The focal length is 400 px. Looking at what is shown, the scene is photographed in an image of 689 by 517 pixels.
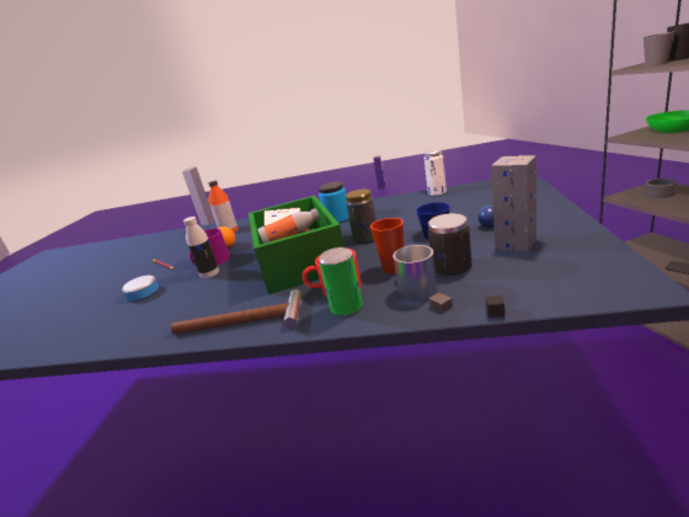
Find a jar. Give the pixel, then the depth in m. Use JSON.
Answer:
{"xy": [335, 200], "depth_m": 1.244}

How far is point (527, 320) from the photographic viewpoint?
2.220 feet

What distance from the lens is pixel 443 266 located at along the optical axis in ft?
2.78

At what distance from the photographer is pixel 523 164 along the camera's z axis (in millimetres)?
804

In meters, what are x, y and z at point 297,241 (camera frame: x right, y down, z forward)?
(-0.107, -0.038, 0.906)

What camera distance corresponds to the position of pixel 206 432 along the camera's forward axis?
5.284ft

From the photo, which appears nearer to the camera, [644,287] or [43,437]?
[644,287]

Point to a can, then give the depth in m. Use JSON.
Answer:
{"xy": [341, 281], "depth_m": 0.755}

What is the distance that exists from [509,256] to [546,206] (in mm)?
307

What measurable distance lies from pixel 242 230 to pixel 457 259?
0.83m

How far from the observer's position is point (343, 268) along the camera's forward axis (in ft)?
2.45

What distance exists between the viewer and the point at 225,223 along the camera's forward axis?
1.39 m

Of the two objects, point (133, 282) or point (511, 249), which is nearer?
point (511, 249)

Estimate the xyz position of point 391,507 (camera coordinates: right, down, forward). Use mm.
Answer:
(139, 735, 1204)

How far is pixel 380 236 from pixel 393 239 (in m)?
0.03

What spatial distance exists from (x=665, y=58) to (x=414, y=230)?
3.562 ft

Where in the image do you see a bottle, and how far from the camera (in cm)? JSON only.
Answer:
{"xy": [201, 249], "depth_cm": 106.1}

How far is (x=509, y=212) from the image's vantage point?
33.97 inches

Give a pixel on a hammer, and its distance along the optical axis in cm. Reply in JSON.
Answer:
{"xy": [246, 316], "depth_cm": 82.8}

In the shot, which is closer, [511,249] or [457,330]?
[457,330]

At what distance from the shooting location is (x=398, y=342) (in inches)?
28.45
